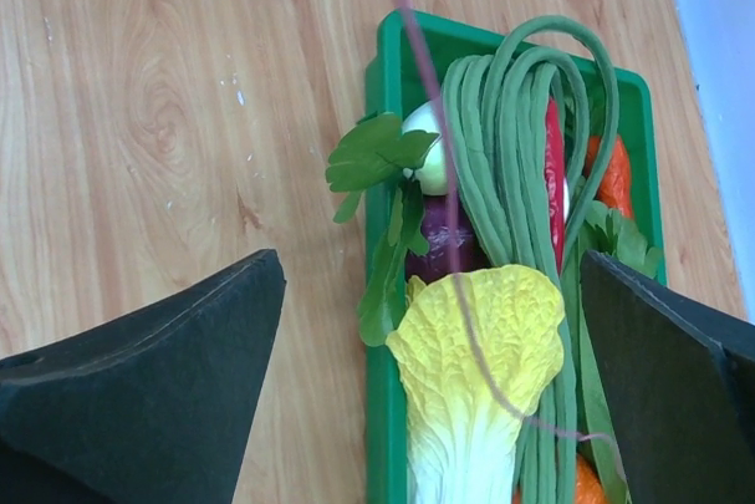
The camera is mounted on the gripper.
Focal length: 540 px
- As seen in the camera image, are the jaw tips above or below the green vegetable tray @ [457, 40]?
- below
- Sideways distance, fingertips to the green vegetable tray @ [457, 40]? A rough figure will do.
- right: 2 centimeters
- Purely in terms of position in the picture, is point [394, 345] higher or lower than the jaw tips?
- lower
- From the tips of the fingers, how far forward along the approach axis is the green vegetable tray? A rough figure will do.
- 23 centimeters
